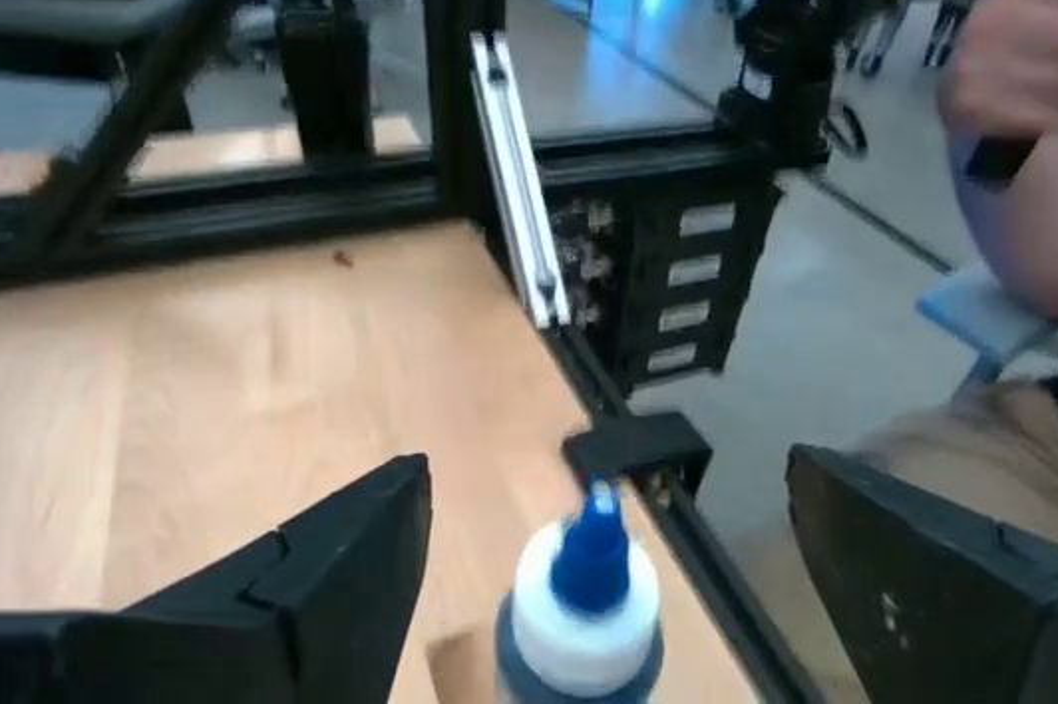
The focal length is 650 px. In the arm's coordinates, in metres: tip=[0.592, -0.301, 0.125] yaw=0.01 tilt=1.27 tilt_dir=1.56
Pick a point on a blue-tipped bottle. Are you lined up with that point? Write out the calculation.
Blue-tipped bottle: pixel (581, 605)
Spot straight below the gripper: below the image
Error right in the image ≈ -0.003 m
Error up in the image ≈ -0.013 m (measured in the arm's xy plane; from this camera angle, the point appears above the landing spot)
Image right, in the arm's axes = (cos(yaw), sin(yaw)) = (cos(0.01), sin(0.01)) = (1.000, 0.010)
Image up, in the arm's axes = (-sin(yaw), cos(yaw)) = (-0.010, 1.000)
Move = error right * image right + error up * image up = -0.003 * (1.000, 0.010) + (-0.013) * (-0.010, 1.000) = (-0.003, -0.013) m
Goal = tip + move = (0.592, -0.301) + (-0.003, -0.013) = (0.589, -0.314) m
Length of the move = sqrt((-0.003)^2 + (-0.013)^2) = 0.013 m
Lined up (within 0.02 m)? 0.013 < 0.02, so yes
